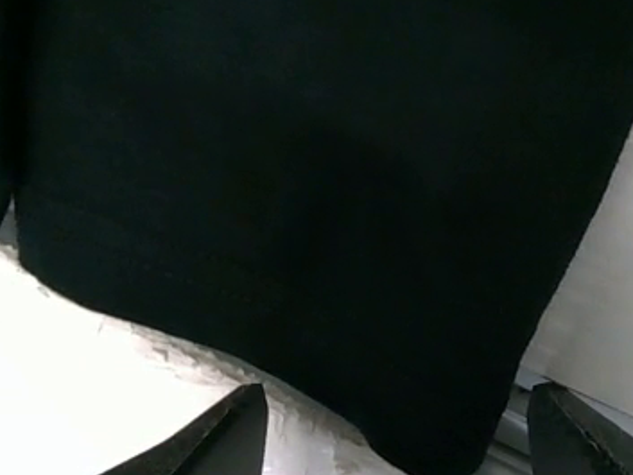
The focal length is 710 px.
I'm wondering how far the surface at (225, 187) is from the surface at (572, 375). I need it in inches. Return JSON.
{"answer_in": 3.1}
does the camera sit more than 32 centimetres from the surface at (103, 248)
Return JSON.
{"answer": false}
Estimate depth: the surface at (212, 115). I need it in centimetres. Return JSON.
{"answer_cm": 14.5}
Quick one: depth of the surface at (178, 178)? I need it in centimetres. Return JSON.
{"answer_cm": 15.3}
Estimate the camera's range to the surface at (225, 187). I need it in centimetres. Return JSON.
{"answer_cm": 14.9}
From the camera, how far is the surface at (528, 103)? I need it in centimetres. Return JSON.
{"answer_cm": 11.1}
